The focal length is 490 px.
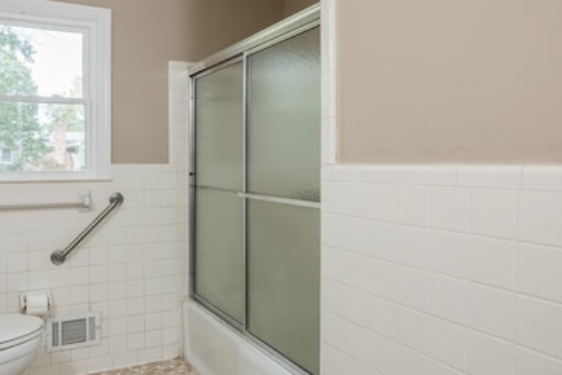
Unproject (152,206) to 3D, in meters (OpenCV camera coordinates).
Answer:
(-0.77, 0.11, 2.82)

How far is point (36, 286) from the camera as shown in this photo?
8.17 feet

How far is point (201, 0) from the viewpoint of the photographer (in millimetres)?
2982

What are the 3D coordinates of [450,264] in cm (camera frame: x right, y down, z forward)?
(39, 18, 117)

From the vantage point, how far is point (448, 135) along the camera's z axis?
120cm

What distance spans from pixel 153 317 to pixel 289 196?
1.38 metres

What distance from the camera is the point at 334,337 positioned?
1545 mm

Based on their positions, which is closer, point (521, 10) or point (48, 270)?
point (521, 10)

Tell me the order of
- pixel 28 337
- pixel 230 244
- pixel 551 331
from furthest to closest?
1. pixel 230 244
2. pixel 28 337
3. pixel 551 331

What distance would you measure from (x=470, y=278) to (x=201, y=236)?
75.8 inches

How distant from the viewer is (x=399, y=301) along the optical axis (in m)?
1.31

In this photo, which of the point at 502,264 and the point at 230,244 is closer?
the point at 502,264

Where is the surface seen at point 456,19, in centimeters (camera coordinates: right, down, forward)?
(40, -38, 117)

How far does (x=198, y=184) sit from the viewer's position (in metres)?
2.86

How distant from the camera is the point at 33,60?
252 cm

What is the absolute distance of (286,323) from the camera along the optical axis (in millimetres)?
2006

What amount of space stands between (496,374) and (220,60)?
6.41 ft

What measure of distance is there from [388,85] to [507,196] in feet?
1.49

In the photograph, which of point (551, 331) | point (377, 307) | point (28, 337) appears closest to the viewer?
point (551, 331)

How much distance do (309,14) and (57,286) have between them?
1922 mm

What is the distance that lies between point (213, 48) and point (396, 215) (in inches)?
82.1

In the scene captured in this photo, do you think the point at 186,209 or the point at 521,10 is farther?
the point at 186,209

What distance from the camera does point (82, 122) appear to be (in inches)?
105
